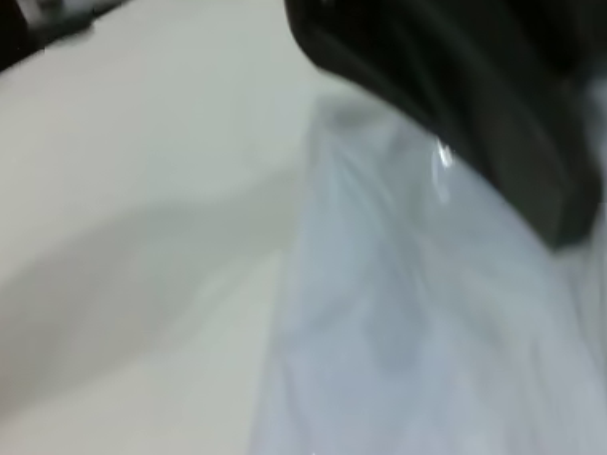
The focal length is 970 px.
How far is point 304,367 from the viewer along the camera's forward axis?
0.352 meters

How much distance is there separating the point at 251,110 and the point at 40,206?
0.453 ft

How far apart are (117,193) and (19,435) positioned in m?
0.144

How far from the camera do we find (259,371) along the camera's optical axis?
0.381 meters

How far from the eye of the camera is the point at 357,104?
44.1 centimetres

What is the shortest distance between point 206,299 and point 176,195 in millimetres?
84

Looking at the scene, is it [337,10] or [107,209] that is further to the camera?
[107,209]

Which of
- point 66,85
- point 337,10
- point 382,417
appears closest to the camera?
point 337,10

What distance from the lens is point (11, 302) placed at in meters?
0.505

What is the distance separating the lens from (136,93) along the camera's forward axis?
587mm

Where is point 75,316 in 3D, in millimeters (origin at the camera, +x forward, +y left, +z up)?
(467, 108, -43)

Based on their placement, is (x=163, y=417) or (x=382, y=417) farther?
(x=163, y=417)

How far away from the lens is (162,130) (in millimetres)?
543

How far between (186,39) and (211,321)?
0.244m

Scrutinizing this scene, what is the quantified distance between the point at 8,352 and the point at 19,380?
25 mm

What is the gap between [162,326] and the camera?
0.429 metres

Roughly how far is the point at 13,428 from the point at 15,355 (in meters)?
0.047

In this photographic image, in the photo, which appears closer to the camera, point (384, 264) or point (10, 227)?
point (384, 264)

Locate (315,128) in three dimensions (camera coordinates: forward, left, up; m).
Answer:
(0.450, -0.006, 0.046)

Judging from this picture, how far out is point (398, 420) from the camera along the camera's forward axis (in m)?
0.314

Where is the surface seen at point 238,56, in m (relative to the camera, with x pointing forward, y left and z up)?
(0.553, 0.036, 0.097)

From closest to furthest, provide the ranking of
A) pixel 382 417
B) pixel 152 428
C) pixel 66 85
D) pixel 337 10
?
pixel 337 10 < pixel 382 417 < pixel 152 428 < pixel 66 85

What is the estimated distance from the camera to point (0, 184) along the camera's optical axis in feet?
1.960
